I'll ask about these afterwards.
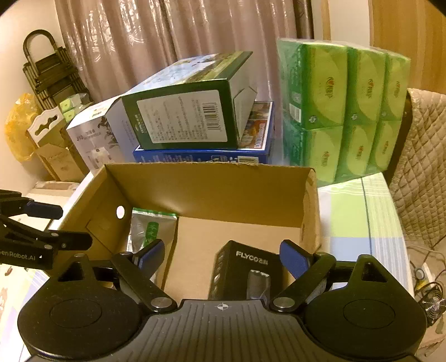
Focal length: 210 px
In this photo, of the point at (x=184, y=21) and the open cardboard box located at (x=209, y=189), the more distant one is the point at (x=184, y=21).
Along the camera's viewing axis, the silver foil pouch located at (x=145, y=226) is 13 inches out.
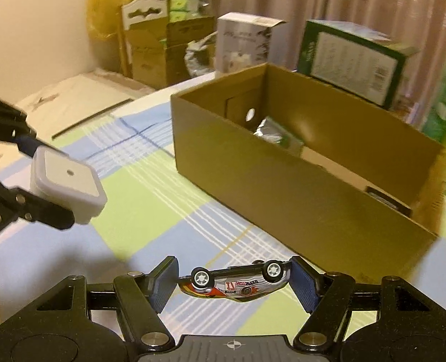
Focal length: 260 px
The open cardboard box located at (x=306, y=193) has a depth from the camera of 10 inches.
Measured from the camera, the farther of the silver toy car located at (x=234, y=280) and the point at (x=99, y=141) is the point at (x=99, y=141).
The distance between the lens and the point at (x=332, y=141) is 17 inches.
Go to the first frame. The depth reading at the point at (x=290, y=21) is 31 inches.
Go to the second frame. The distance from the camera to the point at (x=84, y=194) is 7 inches.
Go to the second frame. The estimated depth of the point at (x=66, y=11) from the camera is 46 inches.
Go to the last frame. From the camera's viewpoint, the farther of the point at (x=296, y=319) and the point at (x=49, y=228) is the point at (x=49, y=228).
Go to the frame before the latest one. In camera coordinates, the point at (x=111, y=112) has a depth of 16 inches.
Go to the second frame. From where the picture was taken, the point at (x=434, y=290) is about 10 inches away.
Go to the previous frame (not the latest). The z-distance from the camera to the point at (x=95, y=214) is 12 inches.
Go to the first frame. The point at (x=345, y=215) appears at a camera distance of 13 inches.
